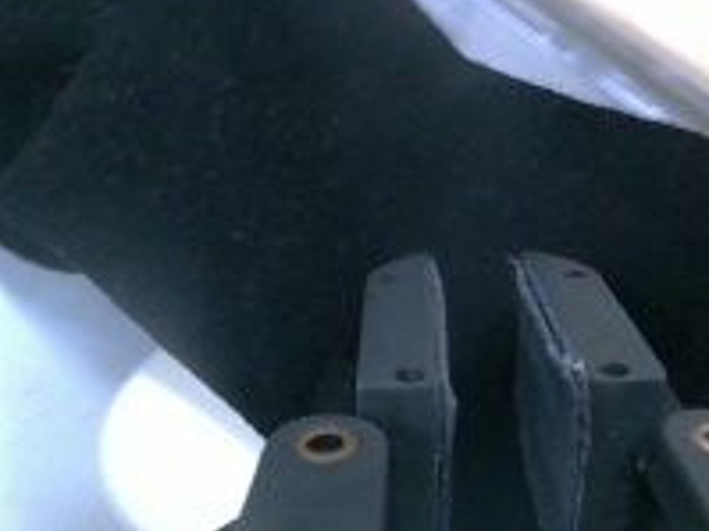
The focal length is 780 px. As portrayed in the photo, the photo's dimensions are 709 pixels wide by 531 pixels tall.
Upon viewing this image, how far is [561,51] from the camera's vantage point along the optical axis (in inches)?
5.95

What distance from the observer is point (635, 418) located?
2.77 inches

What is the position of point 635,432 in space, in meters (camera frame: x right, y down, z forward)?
(0.026, 0.016, 0.071)

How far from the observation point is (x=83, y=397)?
0.417 feet

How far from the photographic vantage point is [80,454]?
0.399 feet

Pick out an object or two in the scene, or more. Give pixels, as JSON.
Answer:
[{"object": "sock", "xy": [368, 130]}]

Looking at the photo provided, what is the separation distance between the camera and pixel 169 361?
0.384ft

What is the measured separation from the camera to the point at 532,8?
0.16 metres

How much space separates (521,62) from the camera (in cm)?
15.2

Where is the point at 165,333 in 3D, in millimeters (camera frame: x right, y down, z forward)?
(-27, 10, 115)

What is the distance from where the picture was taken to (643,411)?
0.07 meters

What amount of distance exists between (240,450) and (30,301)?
54 millimetres
